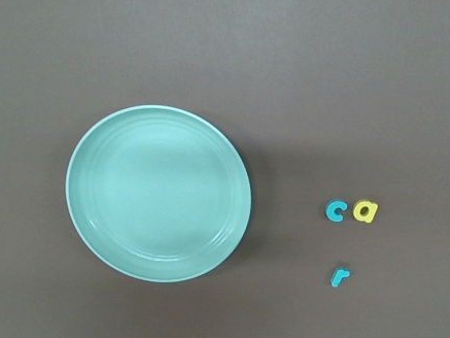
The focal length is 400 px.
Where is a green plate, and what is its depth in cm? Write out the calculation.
Pixel: (159, 197)
Opposite edges: (92, 127), (224, 259)
Span in the image = sqrt((224 - 92)^2 + (259 - 127)^2) = 187 px
Real span ≈ 19.6 cm
Distance from the camera = focal length * real span / span in the image = 400 * 19.6 / 187 = 41.9 cm
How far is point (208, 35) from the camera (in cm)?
39.3
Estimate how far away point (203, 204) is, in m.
0.450
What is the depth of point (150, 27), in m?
0.390
